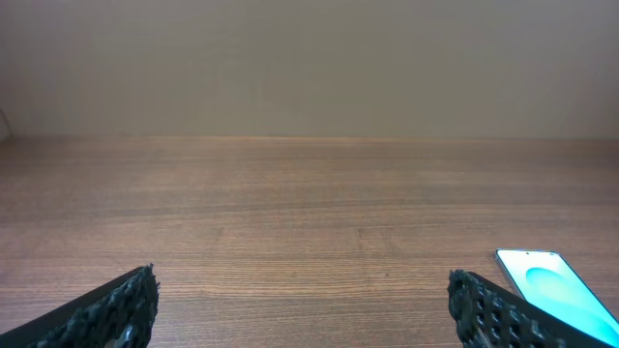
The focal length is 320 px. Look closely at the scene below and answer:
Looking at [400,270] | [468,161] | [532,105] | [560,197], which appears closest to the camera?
[400,270]

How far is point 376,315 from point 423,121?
0.45 metres

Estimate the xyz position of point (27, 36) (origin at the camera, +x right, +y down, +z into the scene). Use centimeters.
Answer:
(-47.8, -23.5, 52.6)

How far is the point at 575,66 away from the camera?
580 millimetres

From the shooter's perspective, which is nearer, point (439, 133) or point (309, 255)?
point (309, 255)

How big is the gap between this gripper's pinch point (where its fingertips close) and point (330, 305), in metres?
0.21

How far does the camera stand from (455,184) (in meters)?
0.48

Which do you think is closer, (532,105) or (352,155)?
(352,155)

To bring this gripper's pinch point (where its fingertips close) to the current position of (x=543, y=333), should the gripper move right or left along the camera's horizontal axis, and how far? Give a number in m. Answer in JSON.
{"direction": "right", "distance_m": 0.048}

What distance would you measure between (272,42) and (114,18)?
0.26 metres

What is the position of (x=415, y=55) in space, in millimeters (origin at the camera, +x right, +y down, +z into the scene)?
(189, -215, 561)

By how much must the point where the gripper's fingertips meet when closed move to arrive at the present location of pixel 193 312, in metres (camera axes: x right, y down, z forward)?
(-0.104, 0.091, 0.186)

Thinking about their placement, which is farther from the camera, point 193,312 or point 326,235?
point 326,235

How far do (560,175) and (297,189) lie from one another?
1.443 ft

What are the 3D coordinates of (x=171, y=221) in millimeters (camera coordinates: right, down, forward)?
(-174, 59, 392)

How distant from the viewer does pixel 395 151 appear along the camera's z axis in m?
0.58

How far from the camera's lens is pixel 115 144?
22.94 inches

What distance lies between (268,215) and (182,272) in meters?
0.13

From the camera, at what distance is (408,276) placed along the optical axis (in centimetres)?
32.3

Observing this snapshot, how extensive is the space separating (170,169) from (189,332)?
11.98 inches

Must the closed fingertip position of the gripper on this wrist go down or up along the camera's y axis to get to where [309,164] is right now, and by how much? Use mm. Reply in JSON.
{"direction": "up", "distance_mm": 51}

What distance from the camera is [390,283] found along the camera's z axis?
1.033ft

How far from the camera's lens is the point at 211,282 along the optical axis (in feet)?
1.02

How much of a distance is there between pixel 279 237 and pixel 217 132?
0.33 meters

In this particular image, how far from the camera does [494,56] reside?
56.6 centimetres

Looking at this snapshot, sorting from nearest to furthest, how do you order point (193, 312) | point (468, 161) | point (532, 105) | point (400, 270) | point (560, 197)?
point (193, 312) < point (400, 270) < point (560, 197) < point (468, 161) < point (532, 105)

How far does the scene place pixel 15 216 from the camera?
1.295 feet
